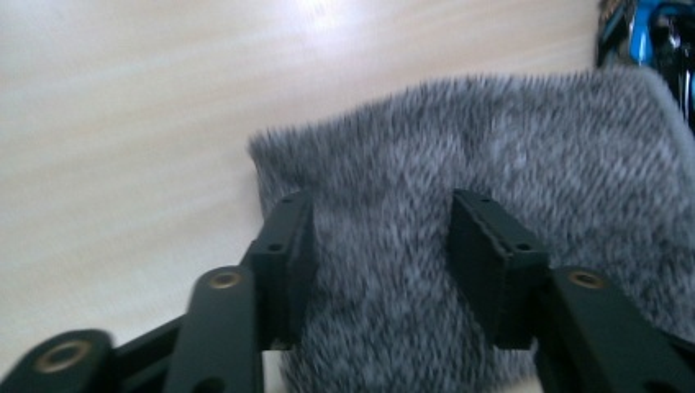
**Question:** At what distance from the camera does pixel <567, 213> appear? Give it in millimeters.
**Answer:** approx. 97 mm

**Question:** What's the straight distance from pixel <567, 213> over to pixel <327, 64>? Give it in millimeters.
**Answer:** approx. 124 mm

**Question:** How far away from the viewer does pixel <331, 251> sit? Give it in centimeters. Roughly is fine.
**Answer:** approx. 10 cm

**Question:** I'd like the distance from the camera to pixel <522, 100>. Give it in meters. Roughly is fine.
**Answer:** approx. 0.11 m

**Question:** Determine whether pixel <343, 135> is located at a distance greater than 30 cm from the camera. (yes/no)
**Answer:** no

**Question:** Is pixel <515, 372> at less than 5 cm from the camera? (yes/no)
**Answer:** no

